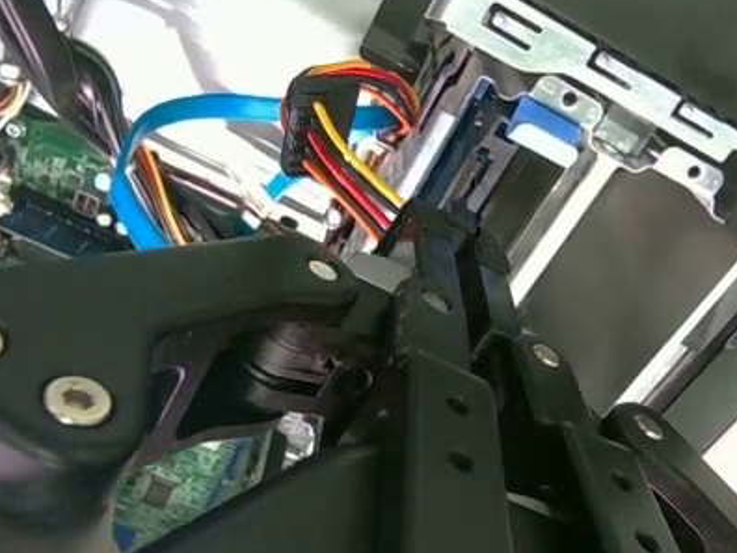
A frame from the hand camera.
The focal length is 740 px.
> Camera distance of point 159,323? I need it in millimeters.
About 88 mm.
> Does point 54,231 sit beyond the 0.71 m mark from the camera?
No.
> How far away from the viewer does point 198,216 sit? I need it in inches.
About 11.5 in.
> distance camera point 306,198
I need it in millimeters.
About 313 mm.
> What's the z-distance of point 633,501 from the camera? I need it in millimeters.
About 92 mm.
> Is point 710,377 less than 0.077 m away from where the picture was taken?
No.
